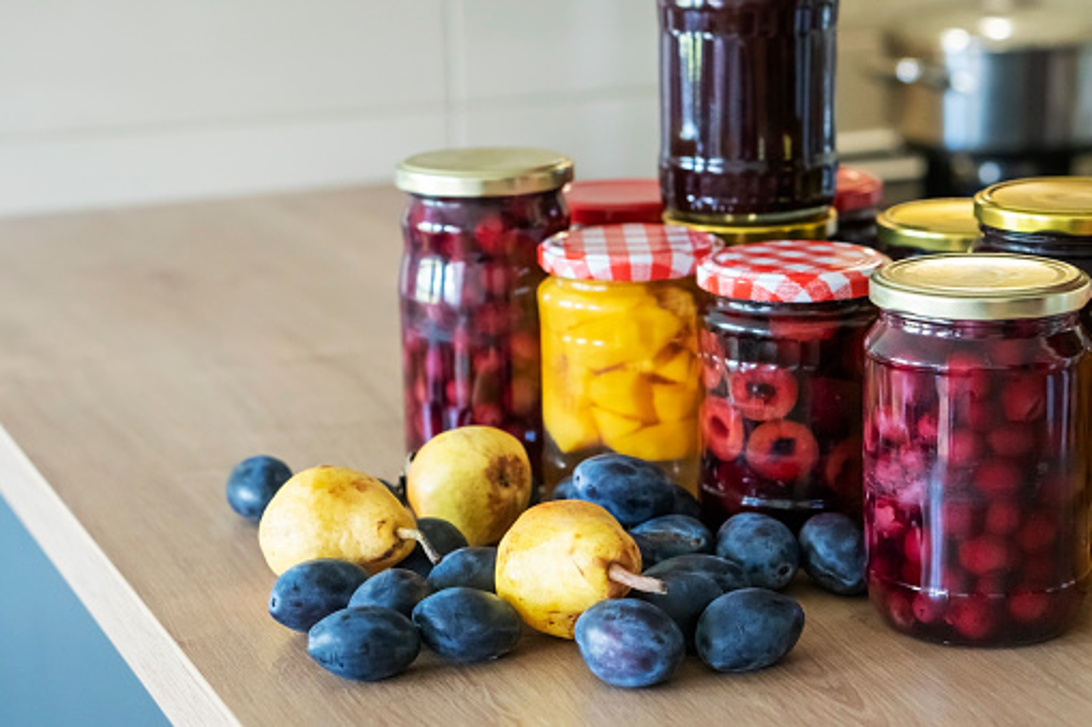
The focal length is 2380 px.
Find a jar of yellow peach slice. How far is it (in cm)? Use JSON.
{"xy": [621, 348], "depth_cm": 101.1}
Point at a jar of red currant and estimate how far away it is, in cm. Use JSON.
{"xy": [977, 447], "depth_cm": 88.4}
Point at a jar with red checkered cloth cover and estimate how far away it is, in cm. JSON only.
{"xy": [784, 378], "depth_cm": 96.3}
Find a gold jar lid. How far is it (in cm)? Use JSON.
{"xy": [979, 286], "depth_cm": 88.7}
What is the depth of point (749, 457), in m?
0.98
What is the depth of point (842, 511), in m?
0.98
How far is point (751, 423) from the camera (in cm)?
97.6
